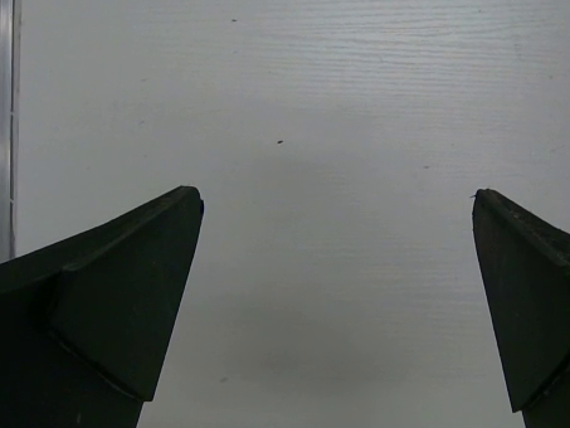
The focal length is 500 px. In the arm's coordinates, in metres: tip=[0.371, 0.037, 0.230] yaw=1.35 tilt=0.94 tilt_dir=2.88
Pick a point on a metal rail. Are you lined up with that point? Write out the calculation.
Metal rail: at (6, 53)
Spot straight below the gripper: (333, 181)
Error right in the image ≈ -0.247 m
Error up in the image ≈ 0.097 m
Image right, in the arm's axes = (cos(yaw), sin(yaw)) = (cos(1.35), sin(1.35)) = (0.219, 0.976)
Image up, in the arm's axes = (-sin(yaw), cos(yaw)) = (-0.976, 0.219)
Move = error right * image right + error up * image up = -0.247 * (0.219, 0.976) + 0.097 * (-0.976, 0.219) = (-0.149, -0.220) m
Goal = tip + move = (0.371, 0.037) + (-0.149, -0.220) = (0.222, -0.183) m
Distance to move = sqrt((-0.149)^2 + (-0.220)^2) = 0.266 m
Lined up (within 0.02 m)? 0.266 >= 0.02, so no
